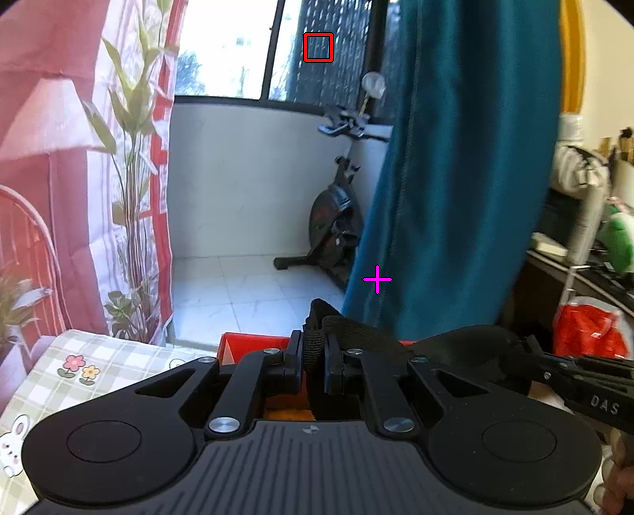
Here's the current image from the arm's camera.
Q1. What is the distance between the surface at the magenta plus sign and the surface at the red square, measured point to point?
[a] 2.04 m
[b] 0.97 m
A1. a

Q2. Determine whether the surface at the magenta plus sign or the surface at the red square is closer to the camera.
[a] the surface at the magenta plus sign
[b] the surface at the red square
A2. a

